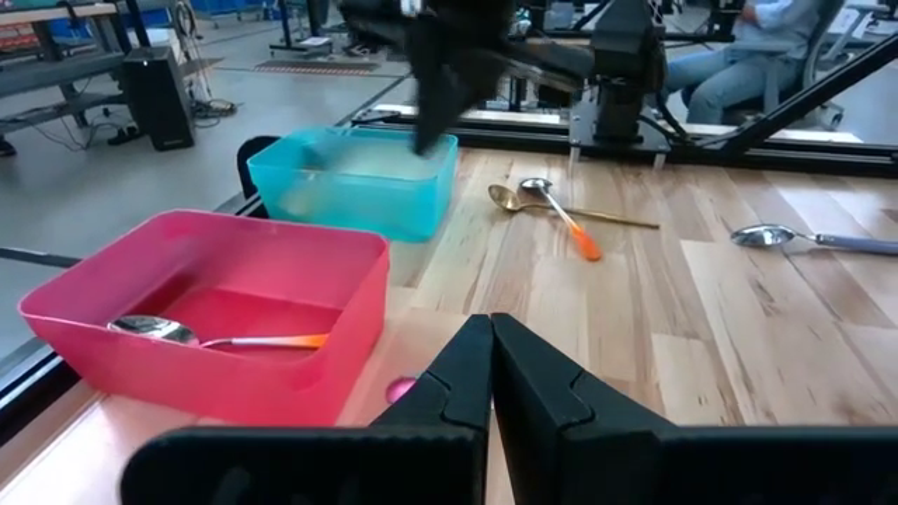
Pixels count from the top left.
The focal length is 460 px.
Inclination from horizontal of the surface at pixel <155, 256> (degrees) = 89 deg
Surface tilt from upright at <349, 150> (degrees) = 24 deg
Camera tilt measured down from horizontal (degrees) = 33 deg
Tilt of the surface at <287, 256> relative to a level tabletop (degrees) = 86 deg
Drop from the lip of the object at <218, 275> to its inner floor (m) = 0.064 meters
